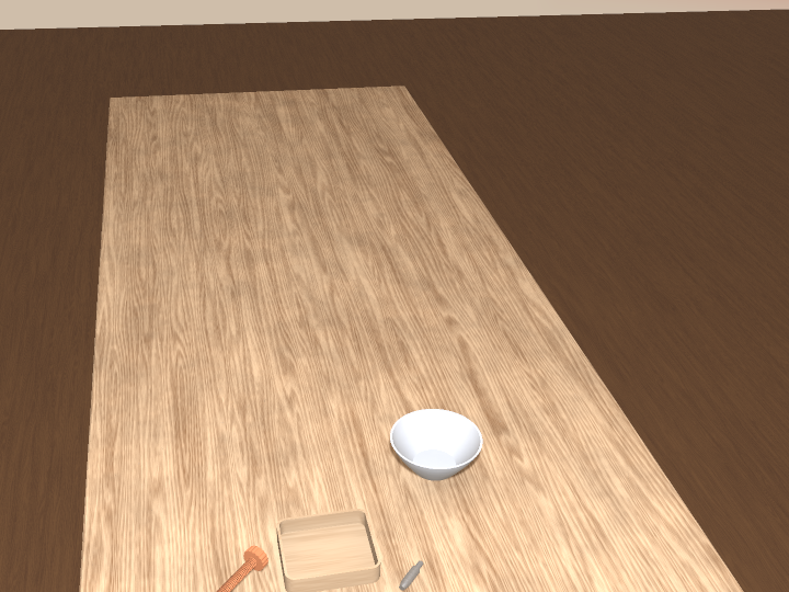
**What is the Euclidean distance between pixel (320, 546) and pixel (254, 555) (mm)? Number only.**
71

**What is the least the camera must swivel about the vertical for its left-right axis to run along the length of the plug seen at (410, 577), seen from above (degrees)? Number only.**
59

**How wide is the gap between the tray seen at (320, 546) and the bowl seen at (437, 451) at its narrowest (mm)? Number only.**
72

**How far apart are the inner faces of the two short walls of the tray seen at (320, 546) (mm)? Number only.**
87

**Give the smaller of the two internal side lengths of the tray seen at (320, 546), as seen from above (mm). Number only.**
76

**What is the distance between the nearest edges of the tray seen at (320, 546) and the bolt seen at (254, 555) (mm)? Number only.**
12

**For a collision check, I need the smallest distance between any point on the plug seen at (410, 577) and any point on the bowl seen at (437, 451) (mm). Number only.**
102

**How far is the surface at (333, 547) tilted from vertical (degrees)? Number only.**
90

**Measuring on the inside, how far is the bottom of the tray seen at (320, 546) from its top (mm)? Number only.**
18

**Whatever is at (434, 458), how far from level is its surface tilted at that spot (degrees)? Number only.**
0

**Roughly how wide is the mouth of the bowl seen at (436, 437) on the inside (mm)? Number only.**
96

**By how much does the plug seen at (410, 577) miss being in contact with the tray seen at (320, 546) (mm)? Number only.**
22

